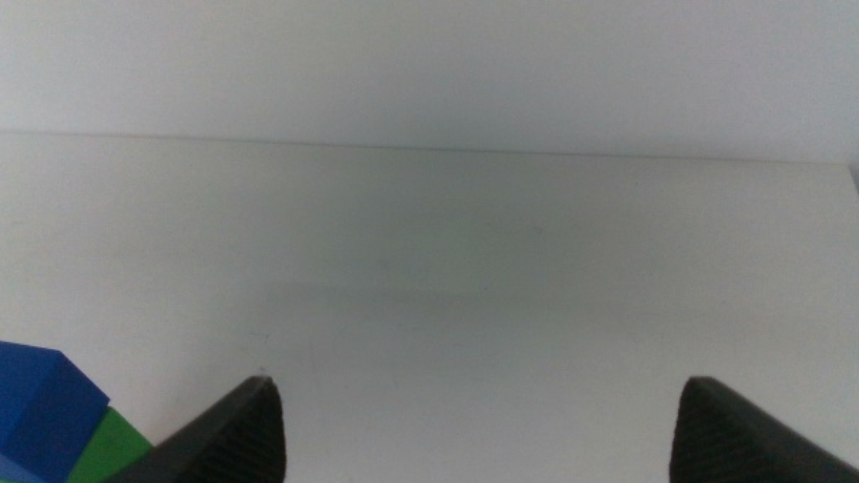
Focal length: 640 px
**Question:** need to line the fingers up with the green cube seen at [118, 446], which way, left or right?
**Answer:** Left.

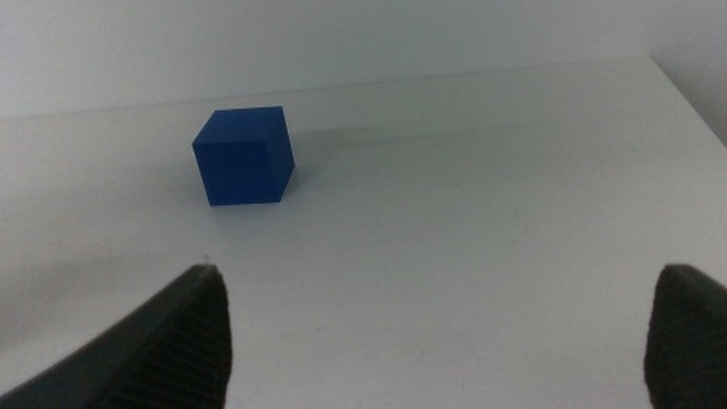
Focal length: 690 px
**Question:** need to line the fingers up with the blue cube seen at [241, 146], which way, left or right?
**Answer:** Left.

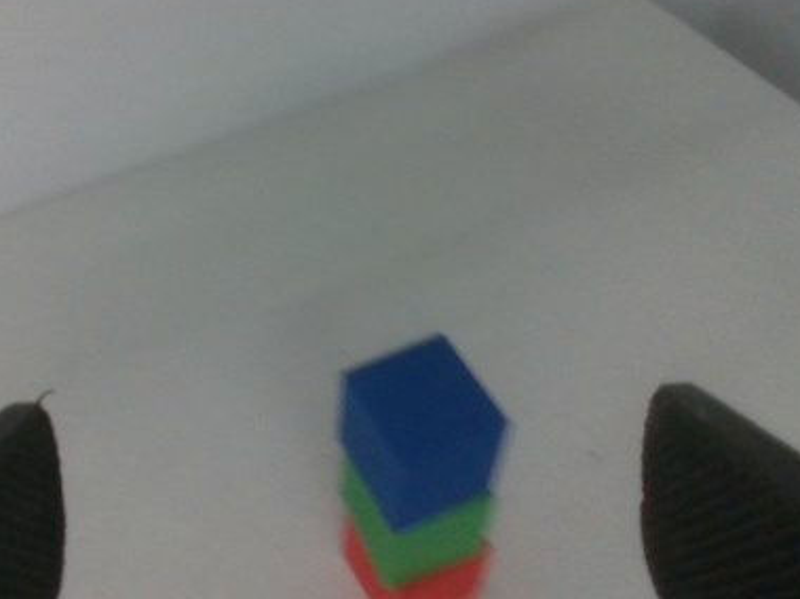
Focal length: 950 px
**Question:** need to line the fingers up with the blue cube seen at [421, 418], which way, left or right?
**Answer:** Right.

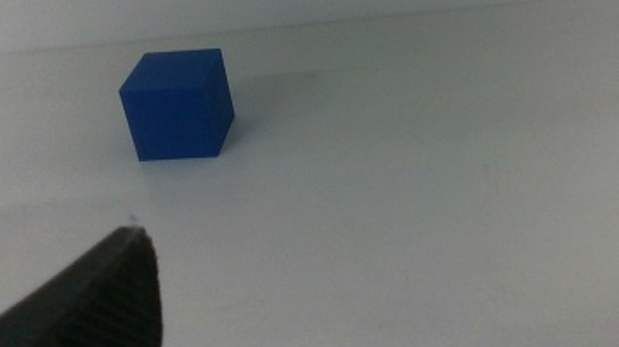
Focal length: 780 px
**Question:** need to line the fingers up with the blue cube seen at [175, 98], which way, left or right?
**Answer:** Left.

